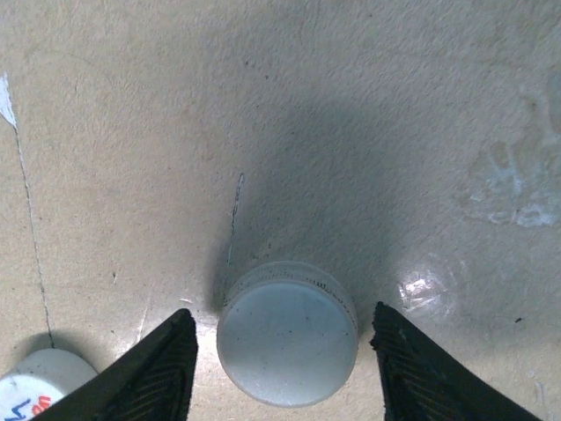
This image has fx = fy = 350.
the spot at pixel [169, 197] camera range: 10.0 centimetres
Distance (the spot at pixel [121, 232], the spot at pixel [214, 18]): 6.6 centimetres
the spot at pixel [169, 197] ↔ the spot at pixel [86, 15] distance: 5.4 centimetres
3D distance between the spot at pixel [521, 182] and the spot at pixel [23, 70]: 14.0 centimetres
distance from camera to the spot at pixel [213, 212]: 9.9 centimetres
